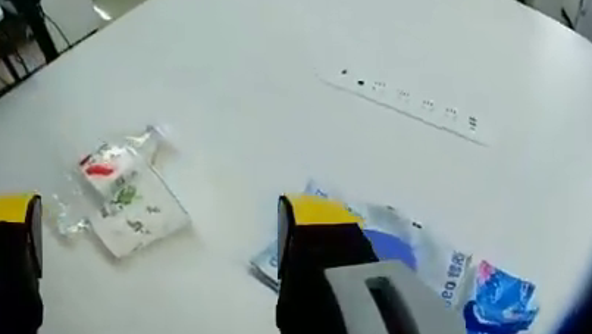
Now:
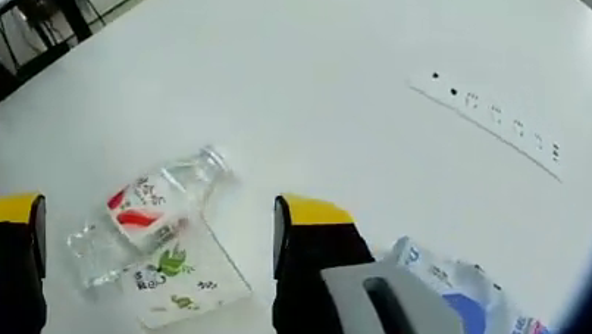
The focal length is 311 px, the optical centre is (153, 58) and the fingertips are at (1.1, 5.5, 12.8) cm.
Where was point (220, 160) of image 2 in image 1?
[163, 133]
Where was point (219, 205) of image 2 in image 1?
[165, 166]
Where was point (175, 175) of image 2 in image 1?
[131, 145]
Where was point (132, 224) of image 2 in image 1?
[97, 174]
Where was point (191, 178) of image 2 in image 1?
[142, 145]
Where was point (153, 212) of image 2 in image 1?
[112, 165]
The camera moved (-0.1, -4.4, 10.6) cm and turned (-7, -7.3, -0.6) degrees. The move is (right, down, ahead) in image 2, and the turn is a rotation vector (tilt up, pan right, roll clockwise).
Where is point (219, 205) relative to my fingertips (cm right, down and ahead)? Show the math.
Match in image 1: (165, 166)
Lens distortion: too large to triangulate
Depth by eye ≈ 25.5 cm
Right of the camera ≈ 6.0 cm
Down from the camera ≈ 13.3 cm
Offset = (right, down, depth) - fingertips = (6.0, 13.3, 25.5) - (1.1, 5.5, 12.8) = (4.9, 7.8, 12.7) cm
Between the fingers? no
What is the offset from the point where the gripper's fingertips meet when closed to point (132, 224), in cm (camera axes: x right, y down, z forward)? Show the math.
Match in image 1: (97, 174)
Lens distortion: too large to triangulate
Depth by eye ≈ 21.1 cm
Right of the camera ≈ -1.5 cm
Down from the camera ≈ 12.5 cm
Offset = (right, down, depth) - fingertips = (-1.5, 12.5, 21.1) - (1.1, 5.5, 12.8) = (-2.6, 7.0, 8.3) cm
Between the fingers? no
